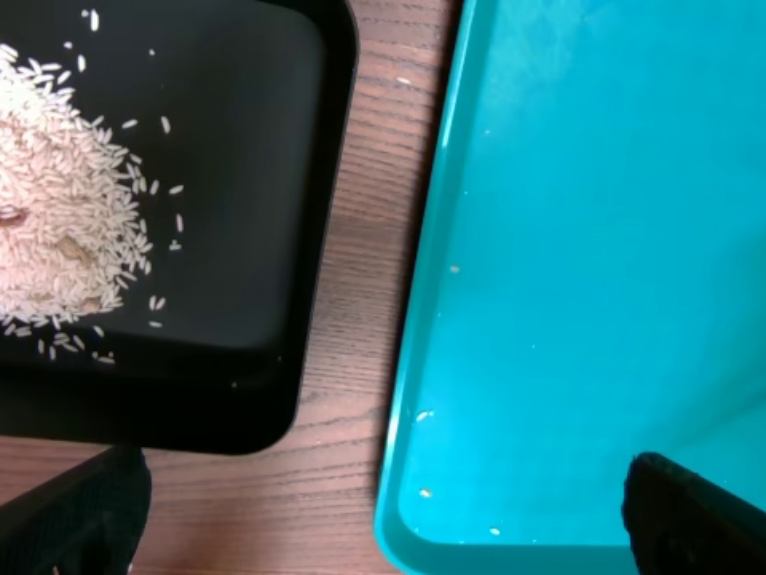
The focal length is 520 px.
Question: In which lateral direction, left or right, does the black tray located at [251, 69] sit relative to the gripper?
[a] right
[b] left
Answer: [b] left

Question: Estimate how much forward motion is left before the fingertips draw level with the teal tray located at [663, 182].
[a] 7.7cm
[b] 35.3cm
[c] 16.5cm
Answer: [c] 16.5cm

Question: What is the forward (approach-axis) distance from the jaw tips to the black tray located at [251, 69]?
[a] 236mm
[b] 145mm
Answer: [b] 145mm

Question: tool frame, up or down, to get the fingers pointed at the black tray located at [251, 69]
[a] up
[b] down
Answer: [a] up

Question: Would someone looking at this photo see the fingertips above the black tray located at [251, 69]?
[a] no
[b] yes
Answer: [a] no

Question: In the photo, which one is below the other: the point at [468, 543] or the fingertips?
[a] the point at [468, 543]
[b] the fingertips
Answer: [a] the point at [468, 543]

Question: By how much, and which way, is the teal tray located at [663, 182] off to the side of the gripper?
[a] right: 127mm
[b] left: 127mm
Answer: [a] right: 127mm

